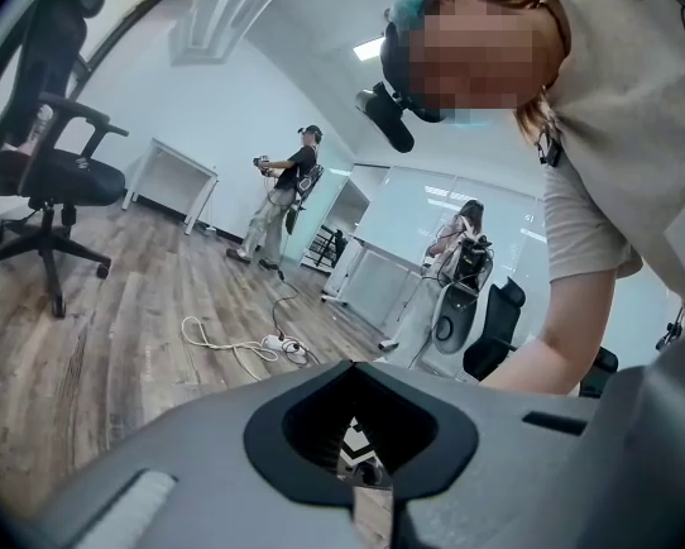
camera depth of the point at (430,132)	255 centimetres
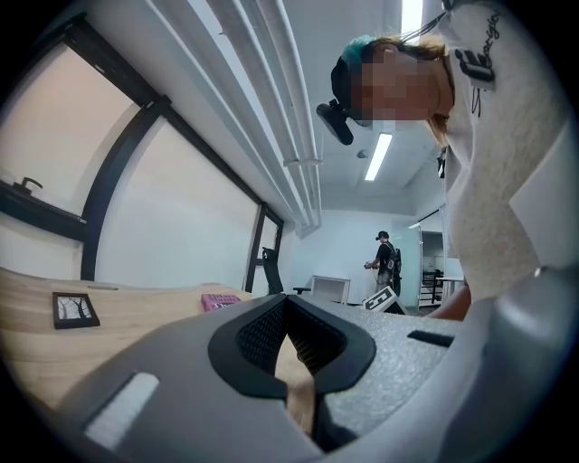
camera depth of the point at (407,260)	279 centimetres
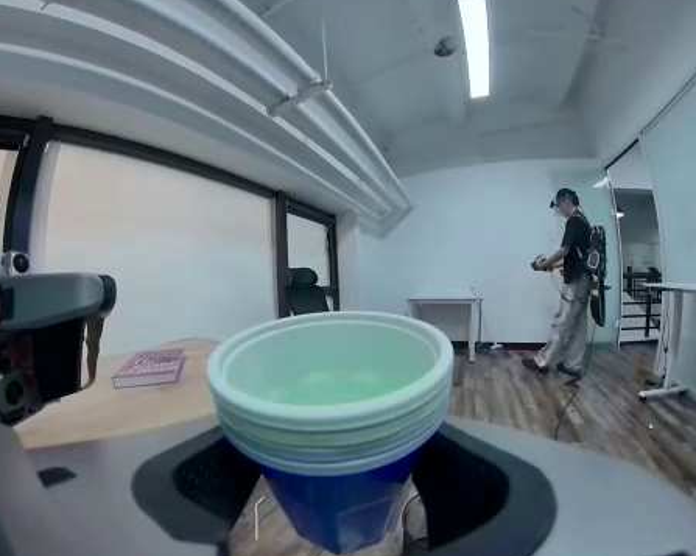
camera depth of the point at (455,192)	308 centimetres
